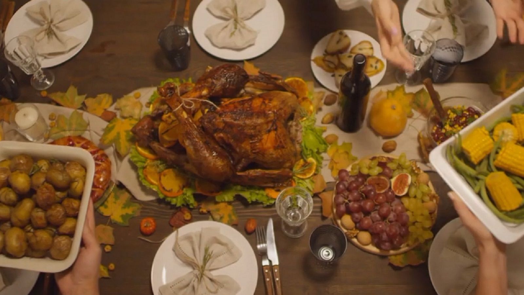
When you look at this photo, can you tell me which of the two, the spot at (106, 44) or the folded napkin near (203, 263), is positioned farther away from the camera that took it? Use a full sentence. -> Of the spot at (106, 44) and the folded napkin near (203, 263), the camera is farther from the spot at (106, 44).
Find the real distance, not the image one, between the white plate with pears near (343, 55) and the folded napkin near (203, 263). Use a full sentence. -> The Euclidean distance from the white plate with pears near (343, 55) to the folded napkin near (203, 263) measures 0.7m.
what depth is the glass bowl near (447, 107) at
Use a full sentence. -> Along the camera's viewing axis, the glass bowl near (447, 107) is 1.7m out.
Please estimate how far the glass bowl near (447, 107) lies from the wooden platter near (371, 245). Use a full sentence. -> Measured in 3D, the distance from the glass bowl near (447, 107) to the wooden platter near (371, 245) is 0.4m.
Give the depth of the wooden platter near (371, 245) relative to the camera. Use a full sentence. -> In this image, the depth of the wooden platter near (371, 245) is roughly 1.6m.
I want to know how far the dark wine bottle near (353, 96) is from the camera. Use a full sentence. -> The distance between the lens and the dark wine bottle near (353, 96) is 1.6m.
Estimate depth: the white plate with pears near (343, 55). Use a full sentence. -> From the lens, the white plate with pears near (343, 55) is about 1.8m away.
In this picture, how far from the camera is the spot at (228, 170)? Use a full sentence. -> Relative to the camera, the spot at (228, 170) sits at a depth of 1.6m.
